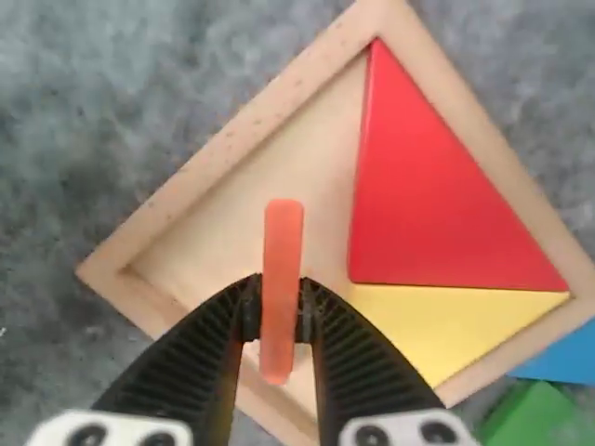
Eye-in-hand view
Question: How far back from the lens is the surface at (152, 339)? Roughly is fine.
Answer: 6 in.

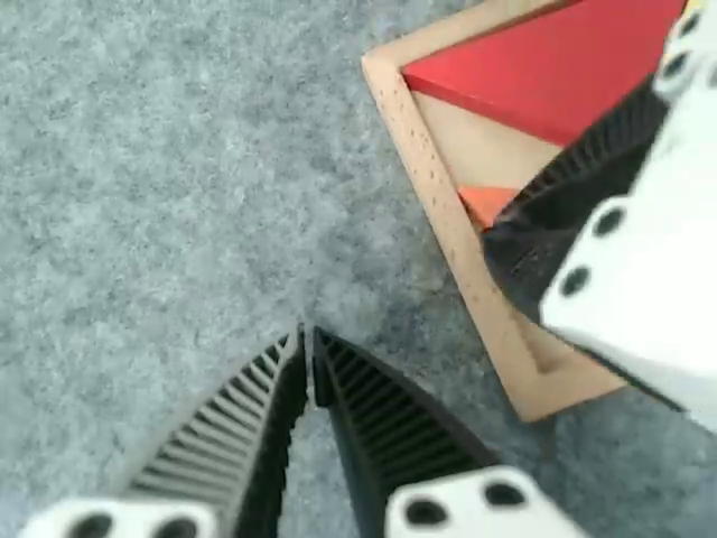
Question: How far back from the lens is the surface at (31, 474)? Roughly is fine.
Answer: 6 in.

